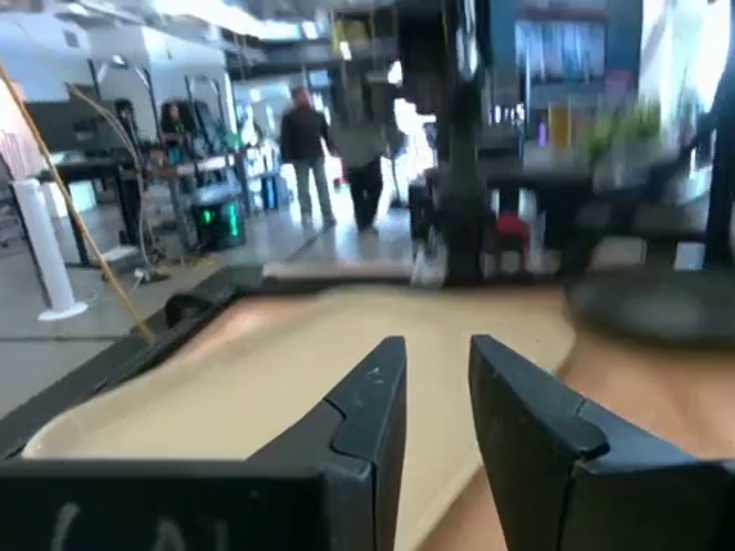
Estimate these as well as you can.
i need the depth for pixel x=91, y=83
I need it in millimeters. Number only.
5310
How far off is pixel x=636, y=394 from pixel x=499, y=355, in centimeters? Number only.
42.5
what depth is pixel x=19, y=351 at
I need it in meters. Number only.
3.096
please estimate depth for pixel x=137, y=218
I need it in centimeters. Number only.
507.4
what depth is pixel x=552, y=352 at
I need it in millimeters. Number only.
525
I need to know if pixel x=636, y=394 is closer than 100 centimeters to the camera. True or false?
True
